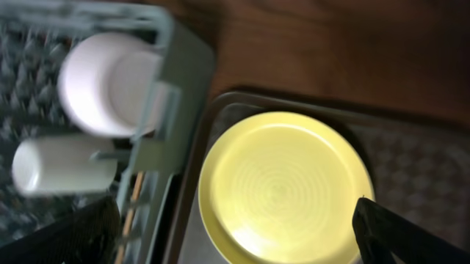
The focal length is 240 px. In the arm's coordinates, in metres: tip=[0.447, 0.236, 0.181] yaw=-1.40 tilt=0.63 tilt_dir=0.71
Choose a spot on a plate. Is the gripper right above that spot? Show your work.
Plate: pixel (284, 180)
Spot straight below the gripper: (290, 178)
Gap right in the picture ≈ -0.006 m
Gap up in the picture ≈ -0.002 m
Picture right, in the arm's axes = (cos(yaw), sin(yaw)) = (cos(-1.40), sin(-1.40)) = (0.170, -0.985)
Picture up, in the arm's axes = (-sin(yaw), cos(yaw)) = (0.985, 0.170)
Move = gap right · picture right + gap up · picture up = -0.006 · (0.170, -0.985) + (-0.002) · (0.985, 0.170) = (-0.003, 0.006) m
New position = tip + move = (0.447, 0.236) + (-0.003, 0.006) = (0.444, 0.242) m
Distance to move = √((-0.003)² + 0.006²) = 0.007 m
Lined up (within 0.02 m)? 0.007 < 0.02, so yes
